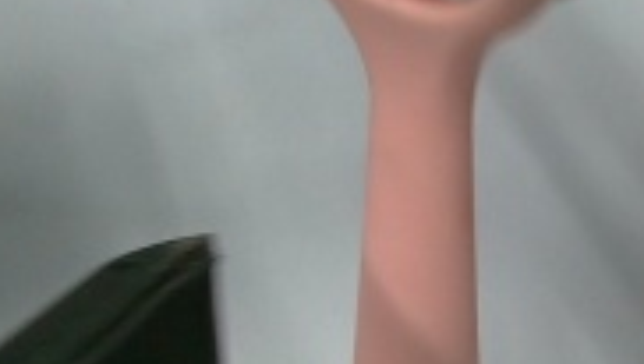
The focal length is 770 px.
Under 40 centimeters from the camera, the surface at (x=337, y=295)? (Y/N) Y
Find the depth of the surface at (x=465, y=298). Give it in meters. 0.144 meters.
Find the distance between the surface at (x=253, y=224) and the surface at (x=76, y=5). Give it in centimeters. Roughly 16.7 centimeters in a straight line.
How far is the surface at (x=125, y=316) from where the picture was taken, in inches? Around 3.1 inches.
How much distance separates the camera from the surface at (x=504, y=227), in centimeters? It's 26.6 centimeters away.
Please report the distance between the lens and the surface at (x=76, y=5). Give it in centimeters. About 39.7 centimeters.
